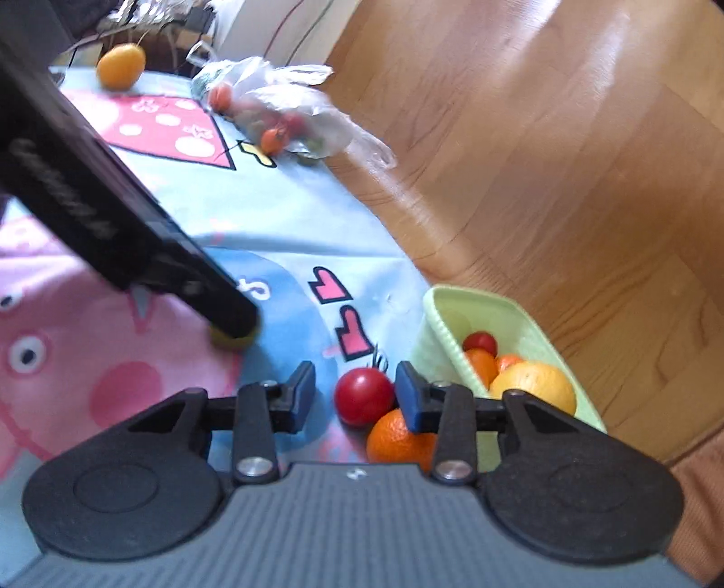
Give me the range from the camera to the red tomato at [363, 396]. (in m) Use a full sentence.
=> The distance from the camera to the red tomato at [363, 396] is 0.152 m.
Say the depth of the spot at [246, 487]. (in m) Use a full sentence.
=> The camera sees the spot at [246, 487] at a depth of 0.050 m.
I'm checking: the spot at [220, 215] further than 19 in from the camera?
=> no
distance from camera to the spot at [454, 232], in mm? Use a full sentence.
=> The estimated depth of the spot at [454, 232] from the camera is 359 mm.
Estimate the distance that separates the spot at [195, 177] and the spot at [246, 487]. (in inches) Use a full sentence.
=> The direct distance between the spot at [195, 177] and the spot at [246, 487] works out to 9.9 in.
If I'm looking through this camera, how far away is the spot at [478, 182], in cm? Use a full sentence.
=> The camera is separated from the spot at [478, 182] by 33.1 cm.
